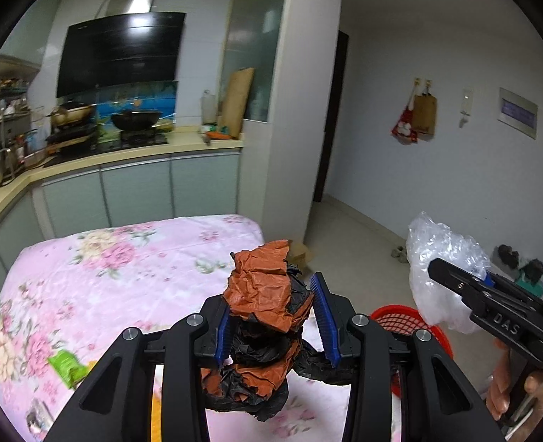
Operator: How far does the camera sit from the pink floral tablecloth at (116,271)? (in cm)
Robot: 32.7 cm
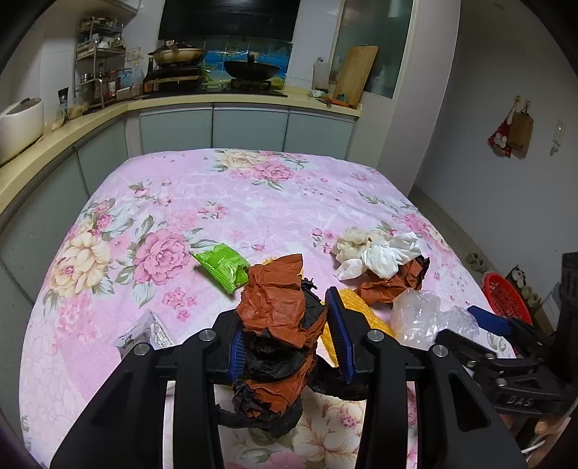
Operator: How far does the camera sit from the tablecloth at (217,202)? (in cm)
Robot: 32.2 cm
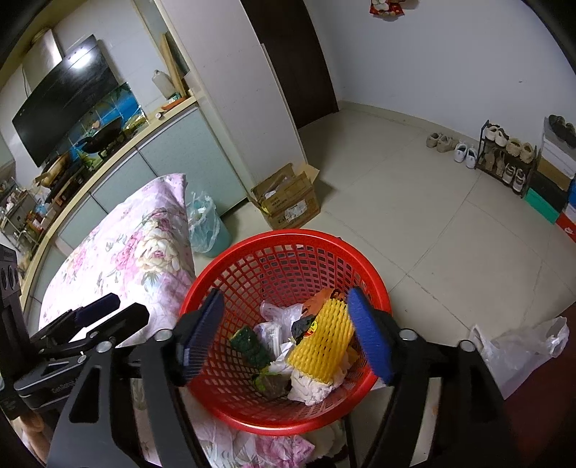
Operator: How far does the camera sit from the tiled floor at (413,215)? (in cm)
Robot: 97.1 cm
